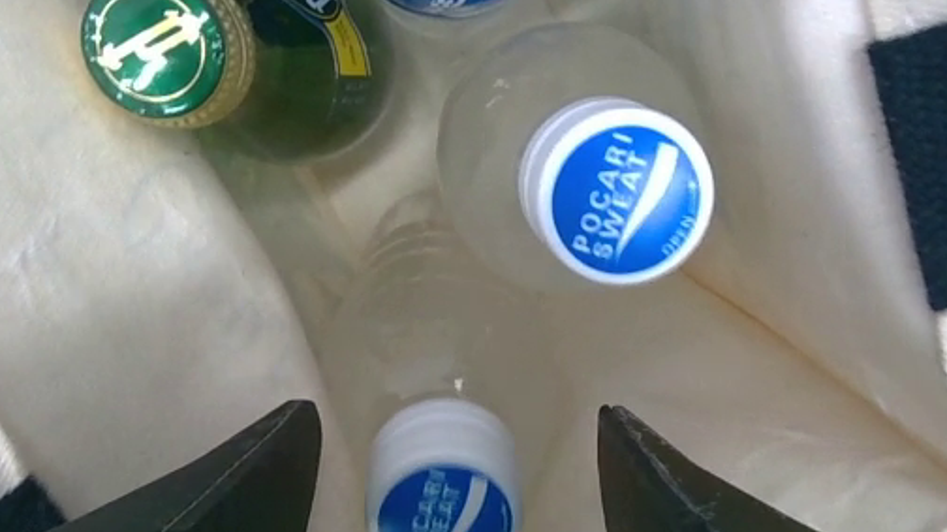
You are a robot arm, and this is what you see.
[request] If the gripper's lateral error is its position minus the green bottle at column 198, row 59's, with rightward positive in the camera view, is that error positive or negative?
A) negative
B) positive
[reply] B)
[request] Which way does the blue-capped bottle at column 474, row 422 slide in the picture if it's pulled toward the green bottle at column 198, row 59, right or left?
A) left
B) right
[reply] A)
